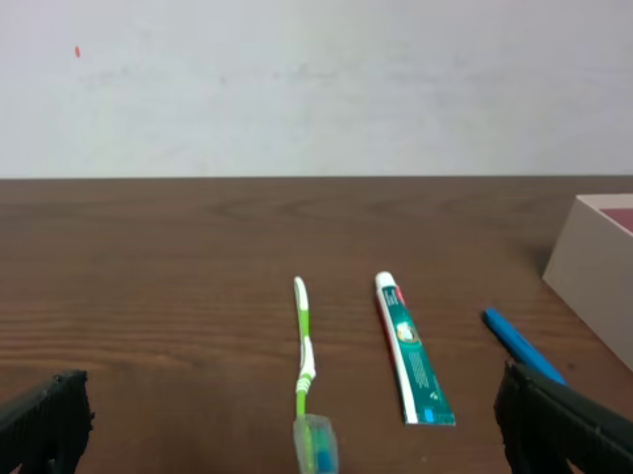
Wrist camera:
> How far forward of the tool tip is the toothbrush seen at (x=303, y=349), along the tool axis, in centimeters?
19 centimeters more.
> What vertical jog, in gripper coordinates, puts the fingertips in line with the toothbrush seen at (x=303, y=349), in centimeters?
Shift 15 centimeters down.
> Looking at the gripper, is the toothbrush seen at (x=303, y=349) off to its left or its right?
Right!
